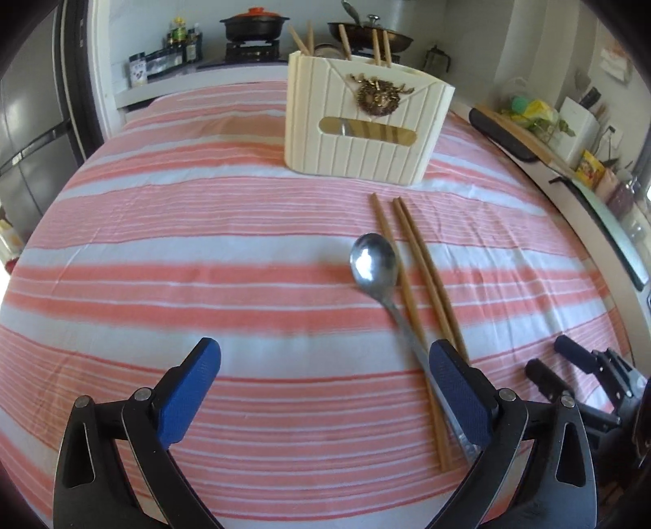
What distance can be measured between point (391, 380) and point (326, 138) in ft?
0.693

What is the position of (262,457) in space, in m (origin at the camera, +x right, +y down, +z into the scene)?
(-0.031, 0.097, 0.100)

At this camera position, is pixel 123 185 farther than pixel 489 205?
No

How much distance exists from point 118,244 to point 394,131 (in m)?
0.277

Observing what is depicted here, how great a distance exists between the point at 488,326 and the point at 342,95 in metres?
0.228

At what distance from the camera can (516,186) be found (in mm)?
337

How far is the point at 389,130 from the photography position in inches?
8.23

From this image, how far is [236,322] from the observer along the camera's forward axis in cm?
14.6

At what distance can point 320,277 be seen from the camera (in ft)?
0.567

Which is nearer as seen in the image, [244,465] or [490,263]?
[244,465]

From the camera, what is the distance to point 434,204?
246 mm

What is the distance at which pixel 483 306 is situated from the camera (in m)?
0.174

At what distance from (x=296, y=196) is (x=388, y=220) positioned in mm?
87

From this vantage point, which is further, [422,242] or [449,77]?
[449,77]

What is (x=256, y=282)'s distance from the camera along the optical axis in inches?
6.47

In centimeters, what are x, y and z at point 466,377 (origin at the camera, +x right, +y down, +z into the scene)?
(5.2, 3.9, 7.5)

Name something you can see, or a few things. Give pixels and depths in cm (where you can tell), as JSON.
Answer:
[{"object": "red-lidded pot", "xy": [254, 22]}, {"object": "metal spoon", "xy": [374, 263], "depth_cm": 16.3}, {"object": "cream ribbed utensil holder", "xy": [358, 138], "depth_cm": 21.7}]

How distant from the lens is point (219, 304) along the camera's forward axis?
0.151 metres
